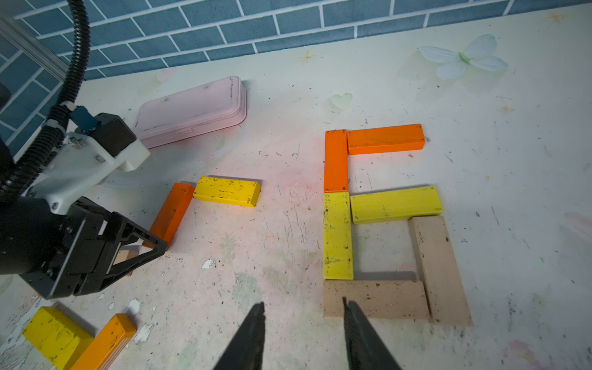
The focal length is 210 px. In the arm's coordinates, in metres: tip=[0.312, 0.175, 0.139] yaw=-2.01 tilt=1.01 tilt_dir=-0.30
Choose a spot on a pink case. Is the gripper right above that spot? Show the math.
Pink case: pixel (192, 111)
Where the gripper would land: (327, 316)
Error right in the image ≈ -0.203 m
Error up in the image ≈ 0.276 m
Image right, in the arm's axes = (cos(yaw), sin(yaw)) = (cos(-2.01), sin(-2.01)) = (-0.425, -0.905)
Image up, in the arm's axes = (-sin(yaw), cos(yaw)) = (0.905, -0.425)
Move = error right · image right + error up · image up = -0.203 · (-0.425, -0.905) + 0.276 · (0.905, -0.425) = (0.336, 0.066) m
Goal = tip + move = (0.312, 0.175) + (0.336, 0.066) = (0.648, 0.241) m
Length of the move = √(0.336² + 0.066²) = 0.342 m
Lined up (within 0.02 m)? 0.342 ≥ 0.02, so no
